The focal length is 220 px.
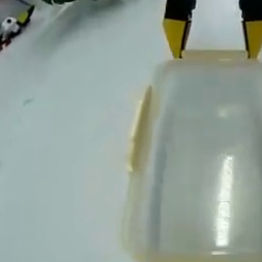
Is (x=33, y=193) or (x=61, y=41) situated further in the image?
(x=61, y=41)

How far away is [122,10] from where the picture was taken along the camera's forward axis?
0.481 m

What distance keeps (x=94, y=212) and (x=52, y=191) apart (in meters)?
0.070

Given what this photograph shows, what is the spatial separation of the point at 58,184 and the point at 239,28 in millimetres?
362

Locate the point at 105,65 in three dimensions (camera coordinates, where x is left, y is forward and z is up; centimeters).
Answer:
(4.6, 35.1, 10.6)

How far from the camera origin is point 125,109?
10.95 inches

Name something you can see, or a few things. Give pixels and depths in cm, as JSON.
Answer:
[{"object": "white table", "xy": [27, 178], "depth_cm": 27.7}]

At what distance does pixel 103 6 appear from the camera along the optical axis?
54.8 centimetres

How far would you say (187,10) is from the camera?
0.571 ft

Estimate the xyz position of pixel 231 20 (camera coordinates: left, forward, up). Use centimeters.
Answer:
(-16.2, 34.0, 21.3)

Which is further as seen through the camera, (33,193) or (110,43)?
(110,43)

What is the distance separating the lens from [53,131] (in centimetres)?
30.6

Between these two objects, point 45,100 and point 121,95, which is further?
point 45,100

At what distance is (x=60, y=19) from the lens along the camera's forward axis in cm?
61.7

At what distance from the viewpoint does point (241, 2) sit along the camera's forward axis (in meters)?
0.151

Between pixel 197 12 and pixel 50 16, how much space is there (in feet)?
1.845

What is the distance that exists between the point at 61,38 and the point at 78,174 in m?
0.393

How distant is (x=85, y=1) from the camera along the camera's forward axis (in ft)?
2.127
